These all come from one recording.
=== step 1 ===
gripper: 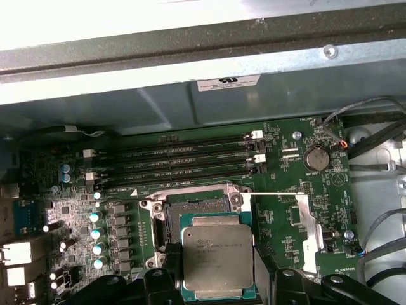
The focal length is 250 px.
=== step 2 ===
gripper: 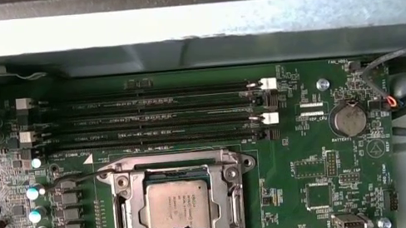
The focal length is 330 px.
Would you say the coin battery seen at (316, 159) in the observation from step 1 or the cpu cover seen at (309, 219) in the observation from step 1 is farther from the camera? The coin battery.
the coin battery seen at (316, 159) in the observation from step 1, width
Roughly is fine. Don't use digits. Twenty-two millimetres.
